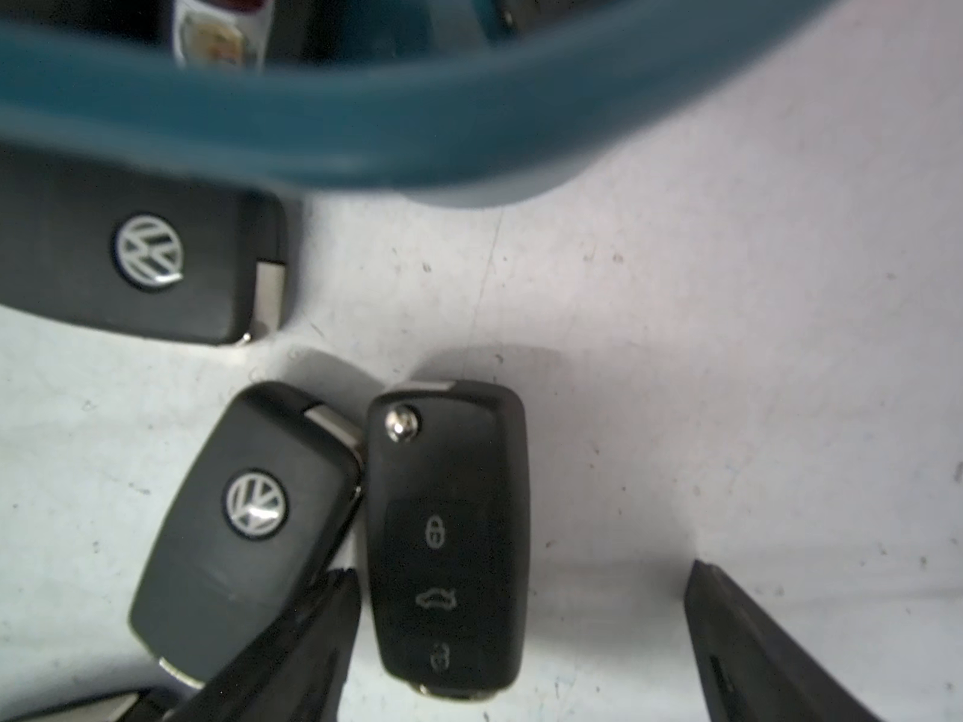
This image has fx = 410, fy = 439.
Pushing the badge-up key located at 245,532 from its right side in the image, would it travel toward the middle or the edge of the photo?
The edge
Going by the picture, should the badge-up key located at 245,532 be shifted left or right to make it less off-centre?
Right
